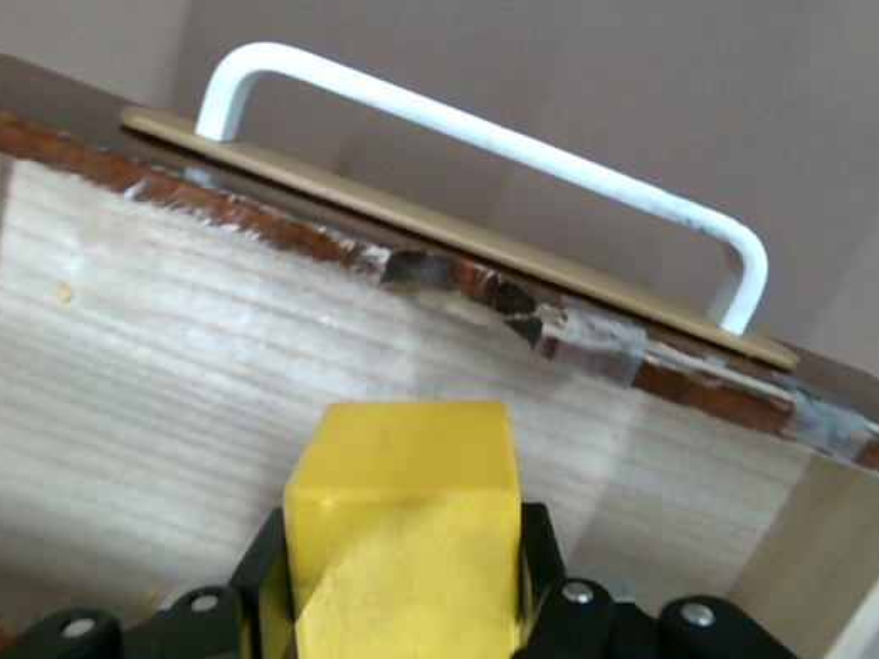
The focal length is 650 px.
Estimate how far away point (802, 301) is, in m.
0.35
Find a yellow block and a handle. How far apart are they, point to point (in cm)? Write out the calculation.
Yellow block: at (404, 496), depth ≈ 13.3 cm
Handle: at (736, 300), depth ≈ 18.8 cm
Difference across the image ≈ 10.1 cm
Depth difference = 18.8 - 13.3 = 5.5 cm
Straight-line distance = √(difference across the image² + depth difference²) = √(10.1² + 5.5²) = 11.5 cm
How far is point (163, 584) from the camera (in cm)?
26.0
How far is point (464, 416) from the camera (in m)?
0.17
